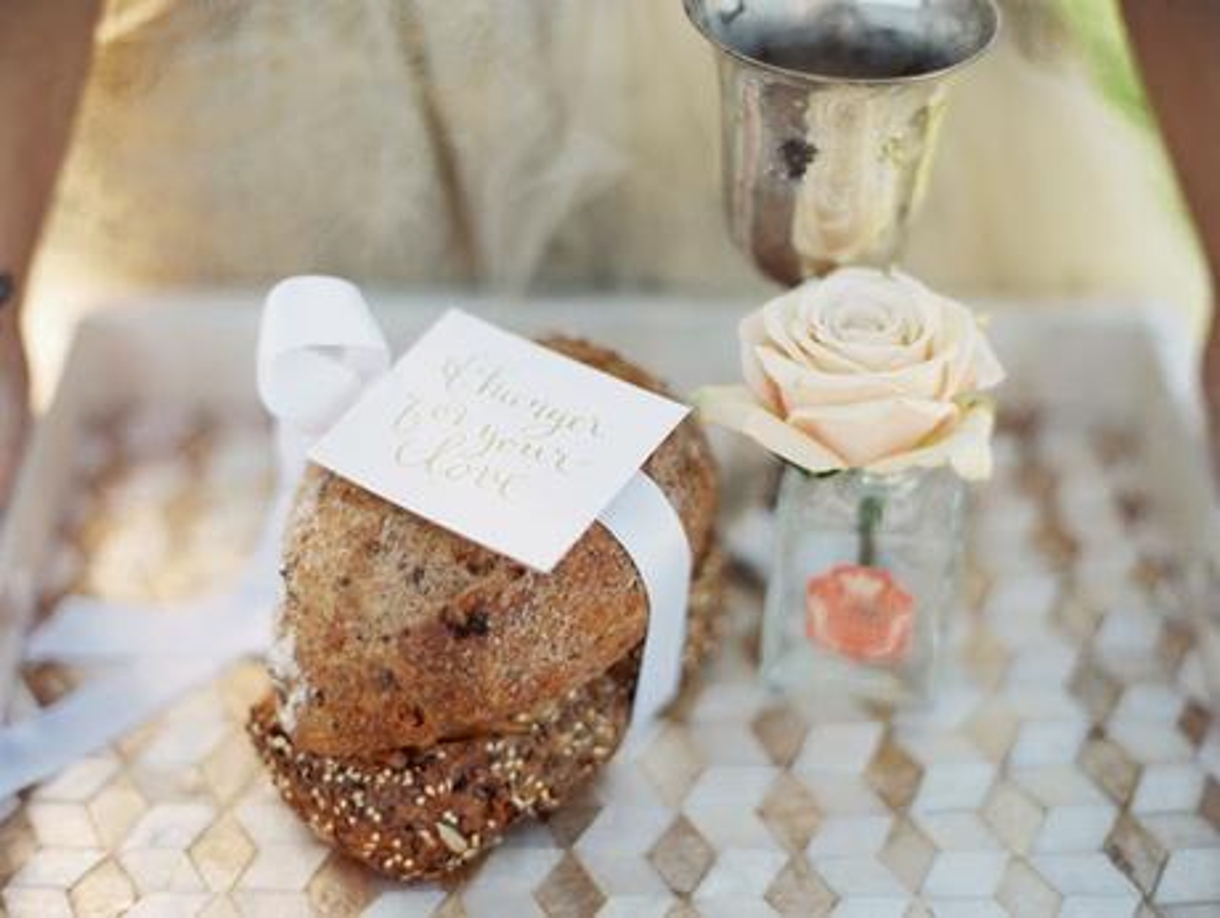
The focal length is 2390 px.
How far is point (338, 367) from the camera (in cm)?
62.5
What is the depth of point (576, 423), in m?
0.617
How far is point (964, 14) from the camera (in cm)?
62.7
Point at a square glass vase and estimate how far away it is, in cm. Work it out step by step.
Position in the image: (863, 582)
Edges: (828, 691), (897, 473)
Span in the image = √((897 − 828)² + (691 − 473)²) = 229 px
Real span ≈ 6.2 cm
Distance from the camera = focal length × real span ÷ span in the image = 2390 × 6.2 ÷ 229 = 64.7 cm
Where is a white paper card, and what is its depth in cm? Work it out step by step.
Position in the image: (497, 439)
Edges: (332, 428), (653, 449)
Span in the image = √((653 − 332)² + (449 − 428)²) = 322 px
Real span ≈ 8.3 cm
Distance from the camera = focal length × real span ÷ span in the image = 2390 × 8.3 ÷ 322 = 61.6 cm
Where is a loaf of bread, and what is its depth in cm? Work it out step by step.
Position in the image: (457, 664)
Edges: (277, 786), (712, 489)
Span in the image = √((712 − 277)² + (786 − 489)²) = 527 px
Real span ≈ 13.2 cm
Distance from the camera = focal length × real span ÷ span in the image = 2390 × 13.2 ÷ 527 = 59.9 cm
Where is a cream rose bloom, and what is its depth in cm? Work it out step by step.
Position in the image: (863, 378)
Edges: (701, 391), (998, 383)
Span in the image = √((998 − 701)² + (391 − 383)²) = 297 px
Real span ≈ 7.4 cm
Distance from the camera = focal length × real span ÷ span in the image = 2390 × 7.4 ÷ 297 = 59.5 cm
